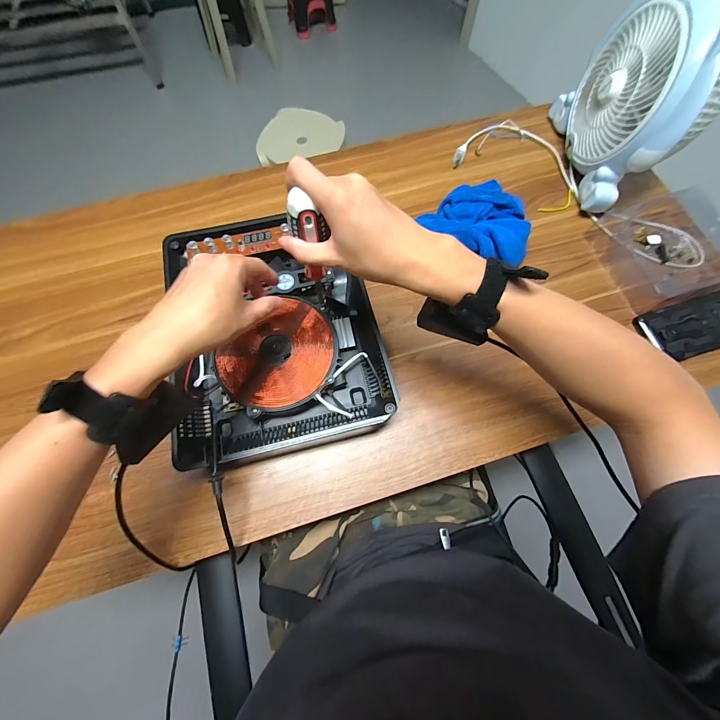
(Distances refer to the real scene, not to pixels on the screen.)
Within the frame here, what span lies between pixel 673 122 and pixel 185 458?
75.7 cm

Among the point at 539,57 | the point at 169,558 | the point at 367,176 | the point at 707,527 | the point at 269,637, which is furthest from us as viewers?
the point at 539,57

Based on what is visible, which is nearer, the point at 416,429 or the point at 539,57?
the point at 416,429

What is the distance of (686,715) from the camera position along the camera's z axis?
0.596ft

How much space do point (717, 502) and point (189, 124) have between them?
262.5 centimetres

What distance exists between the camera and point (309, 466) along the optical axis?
0.432 metres

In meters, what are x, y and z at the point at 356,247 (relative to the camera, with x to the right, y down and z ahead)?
(-0.003, -0.095, 0.280)

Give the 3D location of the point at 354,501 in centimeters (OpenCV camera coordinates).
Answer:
(-0.7, 17.8, 41.9)

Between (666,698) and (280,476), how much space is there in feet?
1.208

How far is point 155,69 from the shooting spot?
5.707 ft

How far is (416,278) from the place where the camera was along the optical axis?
282mm

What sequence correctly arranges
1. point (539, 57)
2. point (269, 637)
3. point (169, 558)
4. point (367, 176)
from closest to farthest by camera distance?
point (169, 558)
point (269, 637)
point (367, 176)
point (539, 57)

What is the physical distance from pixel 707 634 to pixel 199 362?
52.3 cm

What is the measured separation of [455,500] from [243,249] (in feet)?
1.737

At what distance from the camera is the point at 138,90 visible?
5.923 feet

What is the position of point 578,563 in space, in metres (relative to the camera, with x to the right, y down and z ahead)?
(0.316, 0.295, 0.480)

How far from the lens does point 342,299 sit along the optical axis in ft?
1.630

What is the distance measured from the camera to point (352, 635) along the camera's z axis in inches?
13.85

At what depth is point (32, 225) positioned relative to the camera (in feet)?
1.798

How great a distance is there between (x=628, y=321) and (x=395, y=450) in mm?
413

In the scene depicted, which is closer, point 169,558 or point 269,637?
point 169,558

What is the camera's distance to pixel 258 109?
7.086 feet

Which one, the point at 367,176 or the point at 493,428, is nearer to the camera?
the point at 493,428
